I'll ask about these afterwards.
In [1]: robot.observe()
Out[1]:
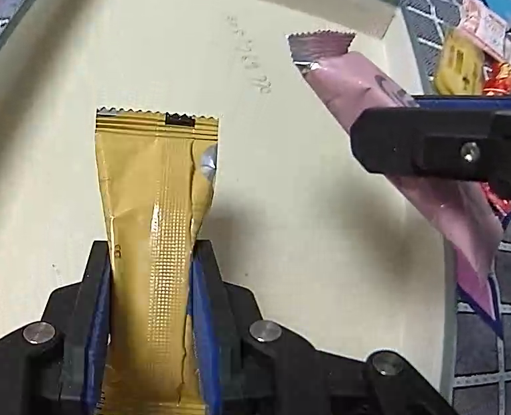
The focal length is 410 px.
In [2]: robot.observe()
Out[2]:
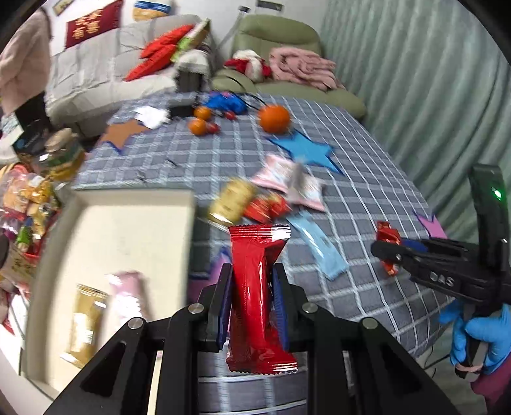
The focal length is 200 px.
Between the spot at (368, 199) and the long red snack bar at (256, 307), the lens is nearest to the long red snack bar at (256, 307).
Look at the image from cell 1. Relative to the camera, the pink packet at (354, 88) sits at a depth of 118 mm.
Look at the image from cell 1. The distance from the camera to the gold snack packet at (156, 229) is 110 mm.
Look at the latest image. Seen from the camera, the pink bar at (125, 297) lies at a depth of 158 mm.
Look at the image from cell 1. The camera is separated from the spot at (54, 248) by 144 mm.
